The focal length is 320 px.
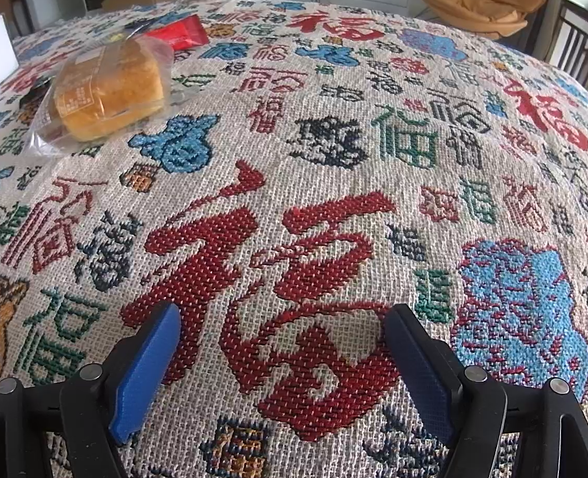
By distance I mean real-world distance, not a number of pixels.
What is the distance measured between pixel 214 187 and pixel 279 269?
56 mm

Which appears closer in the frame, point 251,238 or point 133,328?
point 133,328

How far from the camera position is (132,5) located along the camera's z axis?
1888 millimetres

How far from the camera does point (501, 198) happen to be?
0.161 m

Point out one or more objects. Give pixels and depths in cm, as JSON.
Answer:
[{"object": "red packet", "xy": [180, 32], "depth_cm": 24.7}]

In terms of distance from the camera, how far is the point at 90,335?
10.7cm

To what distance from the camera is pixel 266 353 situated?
11.0 cm

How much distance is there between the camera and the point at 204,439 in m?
0.089

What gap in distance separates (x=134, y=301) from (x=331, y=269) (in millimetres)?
82

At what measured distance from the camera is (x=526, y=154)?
0.190m

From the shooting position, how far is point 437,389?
69mm

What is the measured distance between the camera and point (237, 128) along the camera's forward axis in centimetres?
18.4

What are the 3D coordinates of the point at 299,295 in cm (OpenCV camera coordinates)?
(0.2, 2.2, 12.4)

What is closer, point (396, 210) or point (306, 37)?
point (396, 210)

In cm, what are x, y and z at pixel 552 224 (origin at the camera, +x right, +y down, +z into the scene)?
(16.2, -0.7, 15.2)

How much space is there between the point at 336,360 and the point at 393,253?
2.13 inches

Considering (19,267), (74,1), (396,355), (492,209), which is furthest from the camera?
(74,1)

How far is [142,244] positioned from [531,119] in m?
0.328
